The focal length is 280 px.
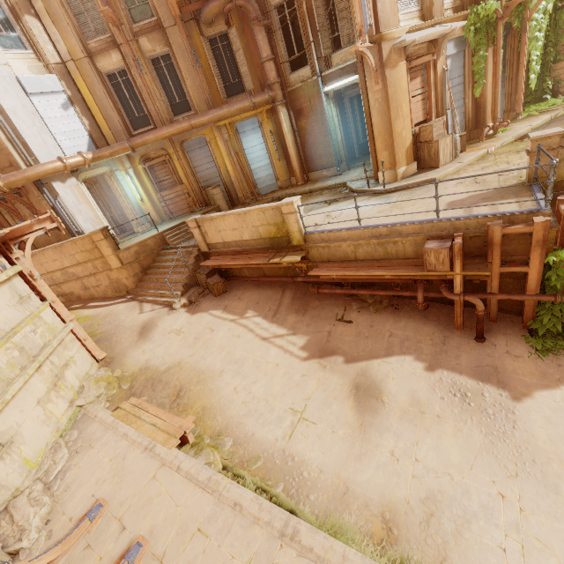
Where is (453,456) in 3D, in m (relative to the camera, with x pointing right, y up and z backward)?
(3.43, -3.50, -5.64)

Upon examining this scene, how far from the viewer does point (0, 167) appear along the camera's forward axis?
1200 centimetres

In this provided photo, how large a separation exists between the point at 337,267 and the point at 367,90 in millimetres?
6492

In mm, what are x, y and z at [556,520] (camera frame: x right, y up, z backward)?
(4521, -3926, -4645)

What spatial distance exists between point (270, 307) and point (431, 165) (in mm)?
8157

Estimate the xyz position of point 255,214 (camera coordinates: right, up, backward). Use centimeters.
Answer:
(-95, 237, -992)

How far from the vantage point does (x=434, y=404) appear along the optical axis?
6.48 metres

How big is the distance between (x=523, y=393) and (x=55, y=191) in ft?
58.1

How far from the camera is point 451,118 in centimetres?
1191

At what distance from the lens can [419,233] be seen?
753 cm

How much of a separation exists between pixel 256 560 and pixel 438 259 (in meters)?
6.83

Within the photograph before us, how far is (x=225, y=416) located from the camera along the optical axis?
7312 mm

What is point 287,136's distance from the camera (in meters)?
14.6

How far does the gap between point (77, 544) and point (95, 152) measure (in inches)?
567

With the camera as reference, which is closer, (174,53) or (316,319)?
(316,319)

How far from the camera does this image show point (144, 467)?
6.00 m

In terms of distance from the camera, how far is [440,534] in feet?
15.5

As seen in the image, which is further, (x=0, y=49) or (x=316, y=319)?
(x=0, y=49)

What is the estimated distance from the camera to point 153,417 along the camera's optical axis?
7.21 metres

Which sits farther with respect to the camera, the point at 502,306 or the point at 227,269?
the point at 227,269

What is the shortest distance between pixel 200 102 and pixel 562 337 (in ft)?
55.3

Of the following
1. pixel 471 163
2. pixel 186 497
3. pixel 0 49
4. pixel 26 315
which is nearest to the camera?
pixel 186 497

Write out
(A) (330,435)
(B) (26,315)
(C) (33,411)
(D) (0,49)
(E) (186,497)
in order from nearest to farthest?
(E) (186,497), (A) (330,435), (C) (33,411), (B) (26,315), (D) (0,49)
